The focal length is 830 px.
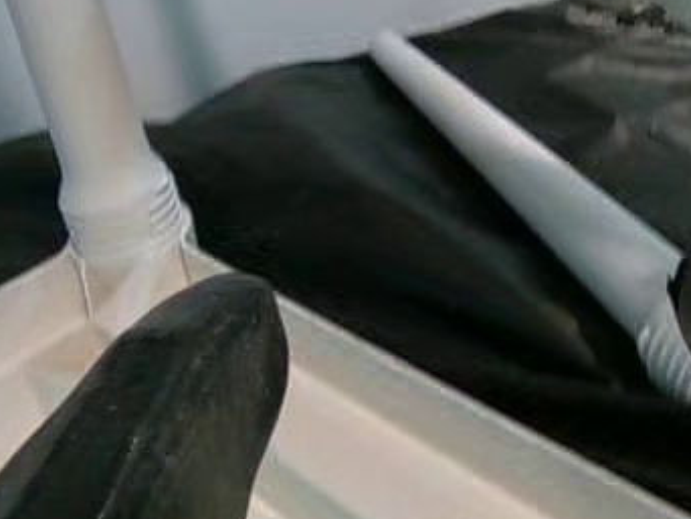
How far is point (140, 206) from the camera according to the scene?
1.016ft

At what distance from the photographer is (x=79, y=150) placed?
30.3 cm

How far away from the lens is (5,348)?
0.29 metres

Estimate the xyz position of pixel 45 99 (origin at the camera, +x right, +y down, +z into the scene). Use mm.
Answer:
(-106, -57, 299)

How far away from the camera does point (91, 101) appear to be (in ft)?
0.98

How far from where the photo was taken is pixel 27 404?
0.966 feet

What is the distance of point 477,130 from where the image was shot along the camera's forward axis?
0.41m

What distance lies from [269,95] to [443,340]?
234 millimetres

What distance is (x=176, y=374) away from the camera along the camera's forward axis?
0.07m

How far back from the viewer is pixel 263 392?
0.09m

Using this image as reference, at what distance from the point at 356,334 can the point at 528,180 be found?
11.0 centimetres

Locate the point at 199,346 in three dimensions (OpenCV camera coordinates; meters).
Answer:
(-0.013, 0.008, 0.079)

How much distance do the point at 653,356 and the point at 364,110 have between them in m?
0.24

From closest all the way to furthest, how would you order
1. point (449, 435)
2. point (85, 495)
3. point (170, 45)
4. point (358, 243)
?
point (85, 495), point (449, 435), point (358, 243), point (170, 45)

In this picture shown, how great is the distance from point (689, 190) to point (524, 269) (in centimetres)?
10.5

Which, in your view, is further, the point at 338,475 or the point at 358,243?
the point at 358,243

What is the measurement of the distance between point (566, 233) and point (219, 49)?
320 mm

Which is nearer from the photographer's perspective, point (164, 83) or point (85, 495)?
point (85, 495)

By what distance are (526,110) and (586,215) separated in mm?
149

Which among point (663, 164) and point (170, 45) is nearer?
point (663, 164)

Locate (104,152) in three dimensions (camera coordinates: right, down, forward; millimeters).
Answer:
(-86, -39, 305)

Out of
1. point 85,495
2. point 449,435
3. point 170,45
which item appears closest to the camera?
point 85,495

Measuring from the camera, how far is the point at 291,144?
42.4cm
